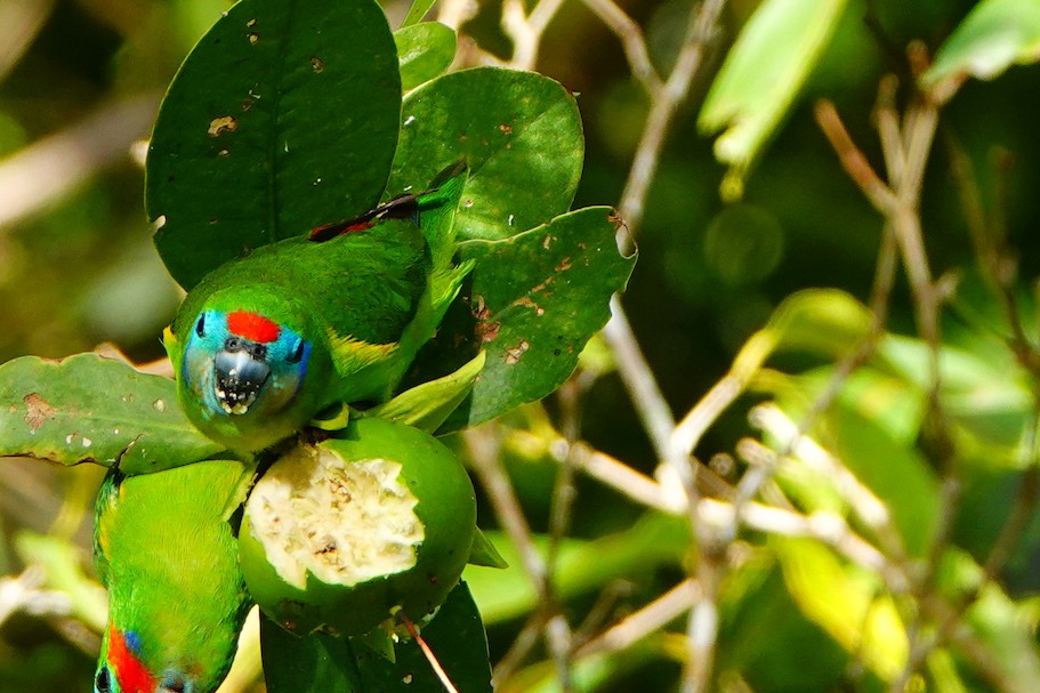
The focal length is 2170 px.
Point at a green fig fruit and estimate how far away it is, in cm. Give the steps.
Pixel: (357, 530)
Endpoints: (248, 585), (467, 475)
Apparent size = √((467 - 248)² + (585 - 475)²) = 245 px
Physical size ≈ 4.4 cm
Distance = focal length × physical size / apparent size = 2170 × 4.4 / 245 = 39.0 cm
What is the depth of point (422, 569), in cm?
39.4
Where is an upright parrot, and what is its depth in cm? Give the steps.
Pixel: (315, 319)
Endpoints: (184, 407), (464, 187)
Apparent size = √((464 - 184)² + (407 - 187)²) = 356 px
Physical size ≈ 6.7 cm
Distance = focal length × physical size / apparent size = 2170 × 6.7 / 356 = 40.8 cm
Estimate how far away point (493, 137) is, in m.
0.442
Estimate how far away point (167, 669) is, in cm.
40.4
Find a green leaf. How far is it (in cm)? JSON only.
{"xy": [274, 123], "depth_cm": 42.1}
